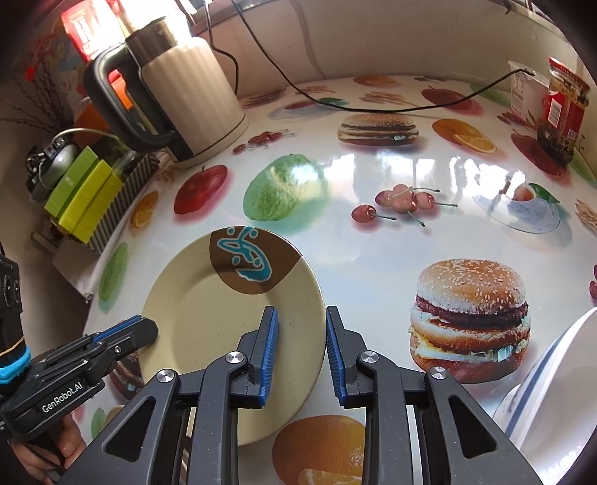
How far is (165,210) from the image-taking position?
0.876 feet

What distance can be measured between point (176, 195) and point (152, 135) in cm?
9.1

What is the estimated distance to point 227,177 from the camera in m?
0.25

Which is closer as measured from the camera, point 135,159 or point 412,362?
point 412,362

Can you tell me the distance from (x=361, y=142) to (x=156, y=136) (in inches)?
9.65

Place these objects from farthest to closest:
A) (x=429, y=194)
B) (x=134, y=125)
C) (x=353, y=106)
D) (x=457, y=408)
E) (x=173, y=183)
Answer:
1. (x=173, y=183)
2. (x=353, y=106)
3. (x=134, y=125)
4. (x=429, y=194)
5. (x=457, y=408)

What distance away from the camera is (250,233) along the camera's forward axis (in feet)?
0.50

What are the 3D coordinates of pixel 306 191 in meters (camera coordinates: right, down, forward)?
(0.007, -0.055, 0.200)

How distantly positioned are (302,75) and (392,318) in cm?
45.3

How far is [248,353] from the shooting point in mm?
85

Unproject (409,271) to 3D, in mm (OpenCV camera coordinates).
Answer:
(73, 12, 138)

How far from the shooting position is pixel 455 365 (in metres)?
0.10

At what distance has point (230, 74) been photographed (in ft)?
1.18

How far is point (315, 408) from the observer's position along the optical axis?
0.373ft

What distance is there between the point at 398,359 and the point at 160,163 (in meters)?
0.50

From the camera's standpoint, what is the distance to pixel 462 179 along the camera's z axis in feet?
0.52

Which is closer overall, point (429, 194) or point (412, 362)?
point (412, 362)
